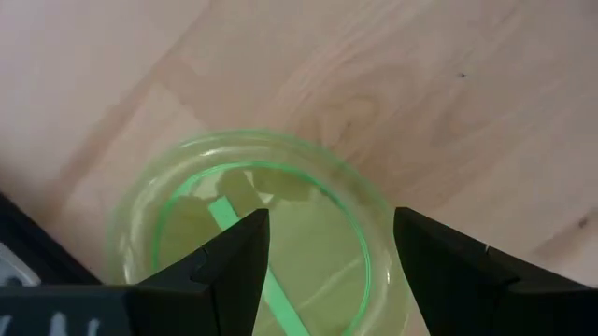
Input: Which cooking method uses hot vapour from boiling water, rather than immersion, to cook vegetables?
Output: Steaming
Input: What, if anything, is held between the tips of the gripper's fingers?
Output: Nothing is held between the tips of the gripper's fingers.
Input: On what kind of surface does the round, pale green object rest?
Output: A wooden surface
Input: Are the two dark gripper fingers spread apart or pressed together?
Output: Spread apart
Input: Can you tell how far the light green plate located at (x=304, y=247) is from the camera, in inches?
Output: Estimated at 6.3 in.
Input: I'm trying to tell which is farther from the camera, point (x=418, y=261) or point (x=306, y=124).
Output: The farther one is point (x=306, y=124).
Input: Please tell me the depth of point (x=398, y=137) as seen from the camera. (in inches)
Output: Around 5.7 in.
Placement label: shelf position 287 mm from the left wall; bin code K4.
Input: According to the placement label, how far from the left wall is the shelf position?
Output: The shelf position is 287 mm from the left wall.
